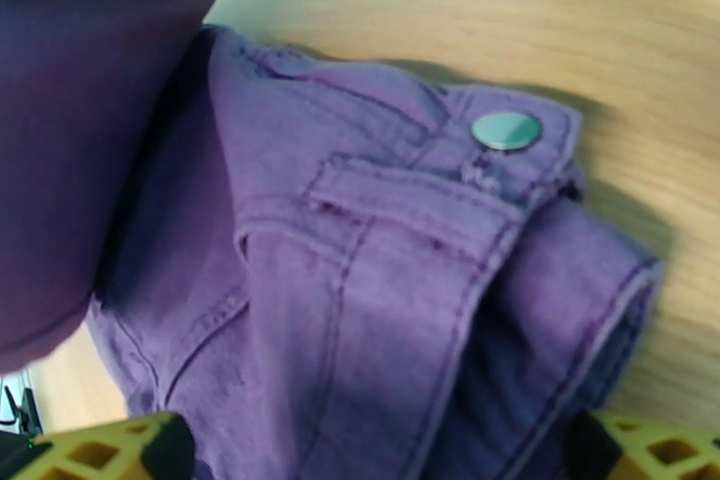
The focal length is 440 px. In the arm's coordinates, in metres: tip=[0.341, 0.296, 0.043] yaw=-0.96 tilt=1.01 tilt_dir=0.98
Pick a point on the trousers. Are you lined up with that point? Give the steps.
Trousers: at (371, 294)
Going straight down, the gripper lands at: (416, 441)
Error right in the picture ≈ -0.005 m
Error up in the picture ≈ 0.038 m
Picture right, in the arm's axes = (cos(yaw), sin(yaw)) = (cos(-0.96), sin(-0.96)) = (0.574, -0.819)
Picture up, in the arm's axes = (-sin(yaw), cos(yaw)) = (0.819, 0.574)
Move = error right × picture right + error up × picture up = -0.005 × (0.574, -0.819) + 0.038 × (0.819, 0.574) = (0.028, 0.026) m
Goal = tip + move = (0.341, 0.296) + (0.028, 0.026) = (0.369, 0.322) m
Distance to move = √(0.028² + 0.026²) = 0.038 m
Lined up (within 0.02 m)? 0.038 ≥ 0.02, so no
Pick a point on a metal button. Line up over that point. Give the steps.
Metal button: at (507, 131)
Going straight down, the gripper lands at: (416, 441)
Error right in the picture ≈ 0.033 m
Error up in the picture ≈ 0.076 m
Picture right, in the arm's axes = (cos(yaw), sin(yaw)) = (cos(-0.96), sin(-0.96)) = (0.574, -0.819)
Picture up, in the arm's axes = (-sin(yaw), cos(yaw)) = (0.819, 0.574)
Move = error right × picture right + error up × picture up = 0.033 × (0.574, -0.819) + 0.076 × (0.819, 0.574) = (0.081, 0.017) m
Goal = tip + move = (0.341, 0.296) + (0.081, 0.017) = (0.422, 0.313) m
Distance to move = √(0.081² + 0.017²) = 0.083 m
Lined up to begin with (within 0.02 m)? 0.083 ≥ 0.02, so no
